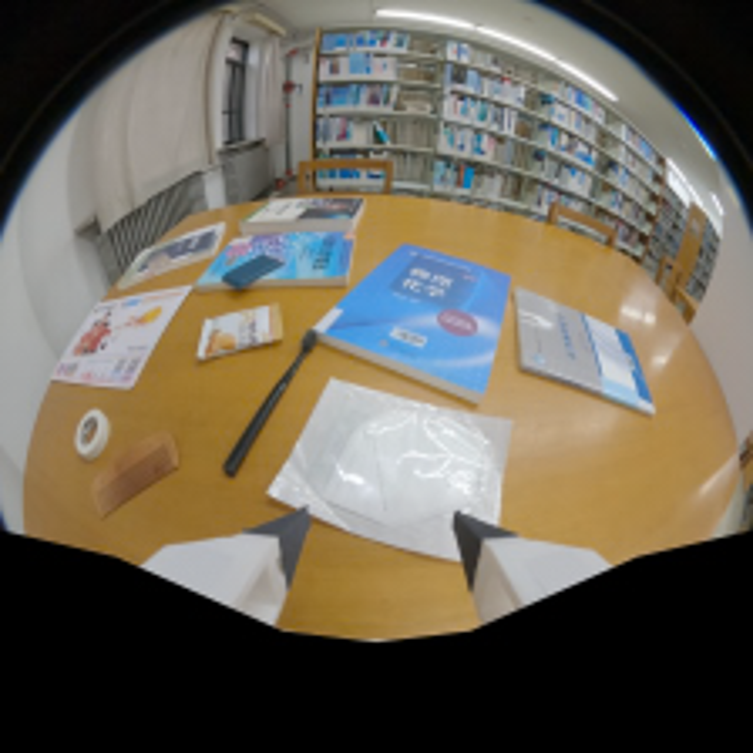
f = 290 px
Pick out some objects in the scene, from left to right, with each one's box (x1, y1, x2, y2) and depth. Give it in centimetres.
- blue book: [195, 232, 353, 292], 44.4 cm
- black stick: [225, 329, 316, 477], 22.7 cm
- clear plastic bag: [269, 380, 511, 561], 23.8 cm
- wooden chair: [296, 158, 393, 195], 89.5 cm
- blue book: [316, 245, 511, 403], 35.5 cm
- wooden chair: [548, 202, 619, 249], 78.2 cm

